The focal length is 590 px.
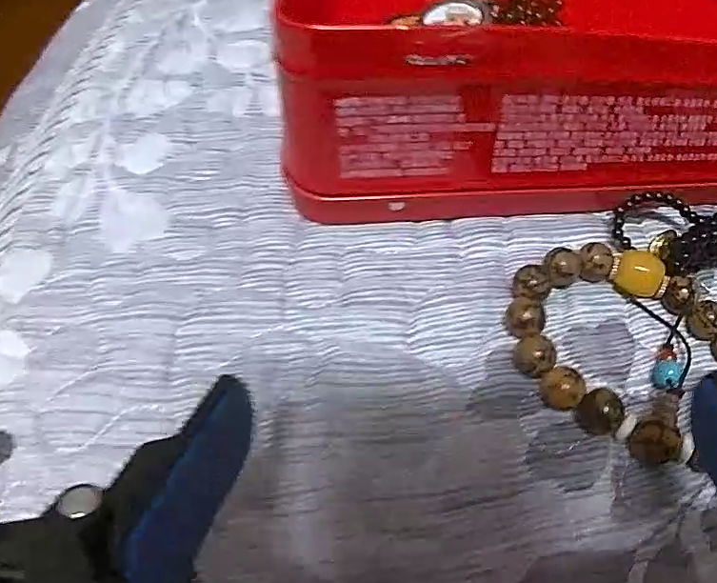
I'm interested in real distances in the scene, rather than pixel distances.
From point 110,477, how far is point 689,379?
15.9 cm

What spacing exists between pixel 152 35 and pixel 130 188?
4.04 inches

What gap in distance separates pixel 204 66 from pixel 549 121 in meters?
0.154

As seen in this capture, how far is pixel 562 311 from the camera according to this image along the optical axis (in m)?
0.161

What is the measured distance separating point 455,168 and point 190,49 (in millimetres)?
149

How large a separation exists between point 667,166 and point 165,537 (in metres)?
0.171

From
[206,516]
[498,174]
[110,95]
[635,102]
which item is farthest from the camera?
[110,95]

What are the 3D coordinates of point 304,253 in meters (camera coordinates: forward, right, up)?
(0.176, -0.016, 0.011)

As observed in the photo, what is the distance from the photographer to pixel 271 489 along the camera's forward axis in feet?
0.444

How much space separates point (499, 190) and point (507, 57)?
0.047m

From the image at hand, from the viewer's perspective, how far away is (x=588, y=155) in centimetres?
16.0

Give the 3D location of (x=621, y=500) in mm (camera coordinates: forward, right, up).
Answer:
(128, 62, -54)

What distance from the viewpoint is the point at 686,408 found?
0.465 ft

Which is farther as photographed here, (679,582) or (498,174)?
(498,174)

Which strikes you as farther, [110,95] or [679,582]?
[110,95]

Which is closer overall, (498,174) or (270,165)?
(498,174)

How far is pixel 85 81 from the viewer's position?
22.9 centimetres

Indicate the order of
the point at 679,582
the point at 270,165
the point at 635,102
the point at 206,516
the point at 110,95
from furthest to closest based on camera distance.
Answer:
the point at 110,95 > the point at 270,165 > the point at 635,102 > the point at 679,582 > the point at 206,516

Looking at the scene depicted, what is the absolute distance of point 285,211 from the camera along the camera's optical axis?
18.6 centimetres

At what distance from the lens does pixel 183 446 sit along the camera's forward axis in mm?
89

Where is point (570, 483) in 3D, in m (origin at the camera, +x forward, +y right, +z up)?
(0.132, 0.050, -0.049)

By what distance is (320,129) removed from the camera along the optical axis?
151 mm

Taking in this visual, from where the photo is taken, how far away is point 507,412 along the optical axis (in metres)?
0.145
